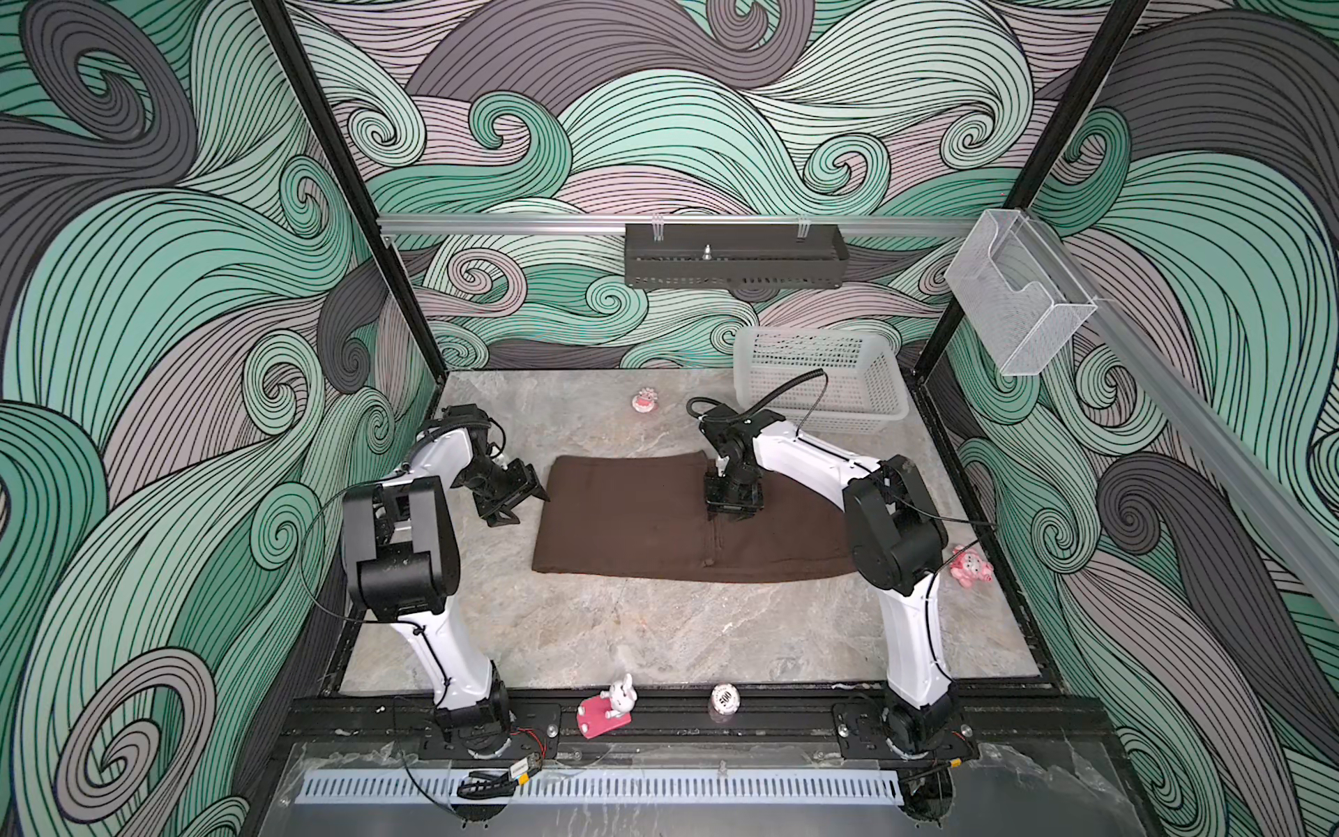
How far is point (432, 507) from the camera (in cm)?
51.5
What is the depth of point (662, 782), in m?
0.708
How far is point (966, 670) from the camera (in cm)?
80.5
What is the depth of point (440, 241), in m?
1.027
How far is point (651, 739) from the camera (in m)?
0.753
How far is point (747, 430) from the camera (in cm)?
73.0
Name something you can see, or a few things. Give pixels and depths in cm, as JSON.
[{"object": "white slotted cable duct", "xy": [752, 786], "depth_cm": 70.9}, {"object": "black front mounting rail", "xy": [1018, 721], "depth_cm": 76.7}, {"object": "pink card with bunny figure", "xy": [609, 711], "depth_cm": 72.0}, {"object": "small pink white cupcake toy", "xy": [646, 401], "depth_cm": 114.8}]
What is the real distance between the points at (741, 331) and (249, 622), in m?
1.032
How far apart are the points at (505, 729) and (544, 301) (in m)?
0.833
